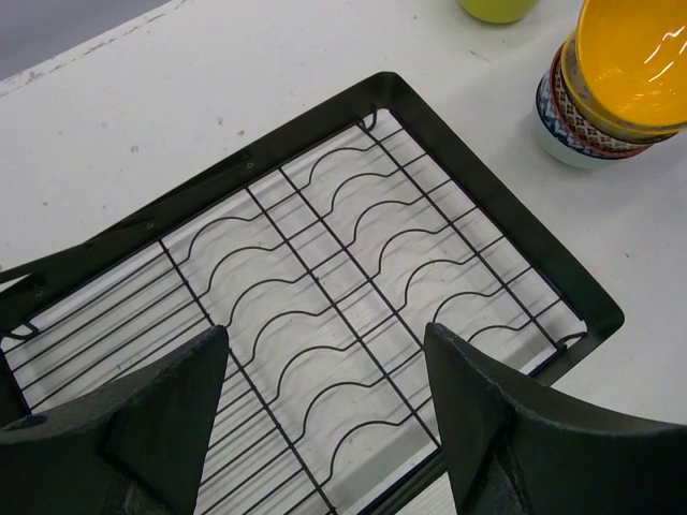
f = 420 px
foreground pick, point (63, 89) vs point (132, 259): point (132, 259)
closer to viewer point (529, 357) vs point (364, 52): point (529, 357)
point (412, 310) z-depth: 14 inches
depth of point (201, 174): 13 inches
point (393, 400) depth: 13 inches
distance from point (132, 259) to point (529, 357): 14 inches
